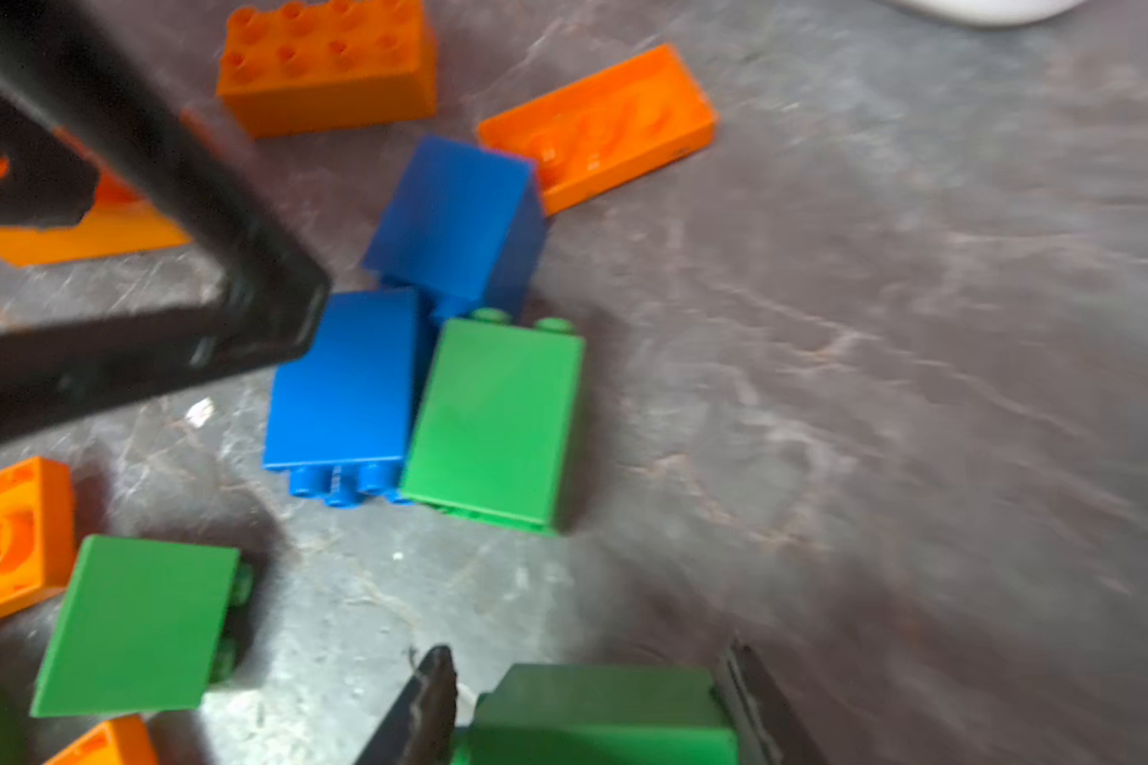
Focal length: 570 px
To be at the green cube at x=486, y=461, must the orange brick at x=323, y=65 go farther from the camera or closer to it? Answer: Closer
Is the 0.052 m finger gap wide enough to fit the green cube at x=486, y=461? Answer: Yes
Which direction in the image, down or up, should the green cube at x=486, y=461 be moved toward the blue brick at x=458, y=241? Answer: Up
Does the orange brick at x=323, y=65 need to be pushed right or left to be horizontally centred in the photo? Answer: Right
